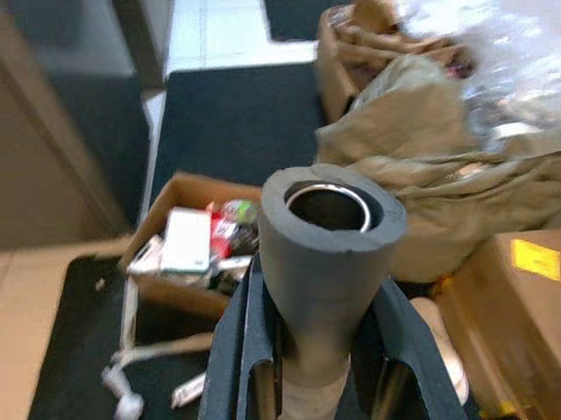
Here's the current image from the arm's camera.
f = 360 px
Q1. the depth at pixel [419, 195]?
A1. Around 74.2 cm.

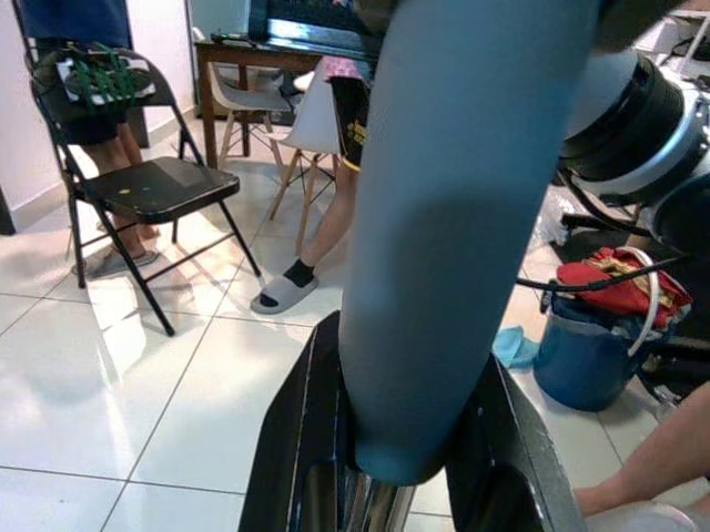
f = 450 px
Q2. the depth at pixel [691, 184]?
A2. Around 23.8 cm.

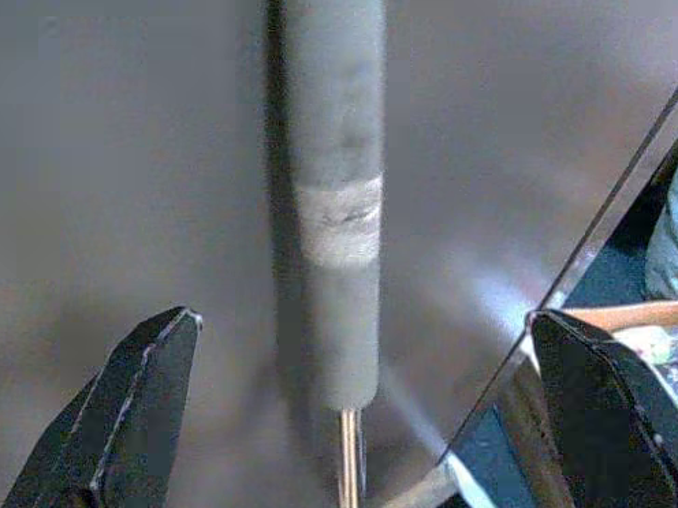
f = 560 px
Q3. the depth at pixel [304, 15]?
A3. Around 15.9 cm.

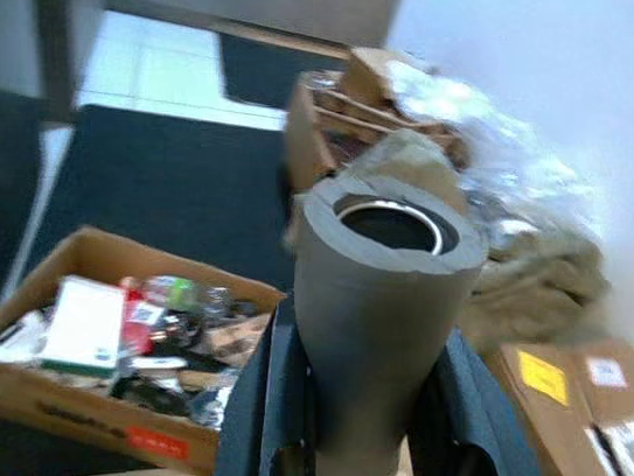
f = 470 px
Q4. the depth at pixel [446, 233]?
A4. Around 7.3 cm.

